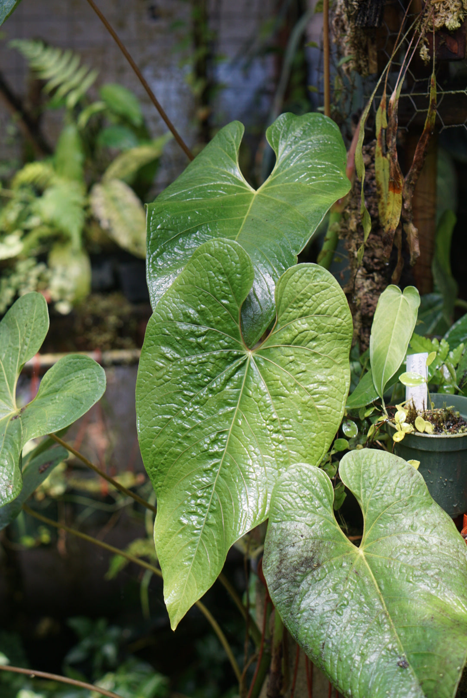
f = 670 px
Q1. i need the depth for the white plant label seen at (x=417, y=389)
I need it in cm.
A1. 66.9 cm, roughly.

